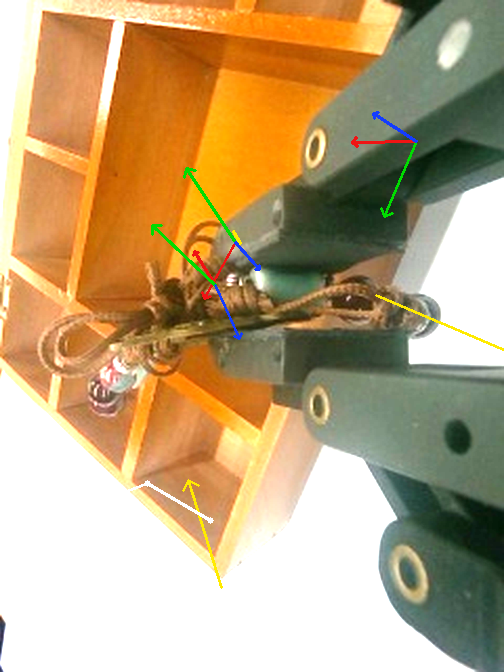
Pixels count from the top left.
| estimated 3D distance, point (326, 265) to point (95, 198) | 14.6 centimeters |
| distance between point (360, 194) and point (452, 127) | 2.4 centimeters |
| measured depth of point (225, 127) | 21.8 centimeters |
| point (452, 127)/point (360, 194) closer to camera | point (452, 127) |
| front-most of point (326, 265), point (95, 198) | point (326, 265) |
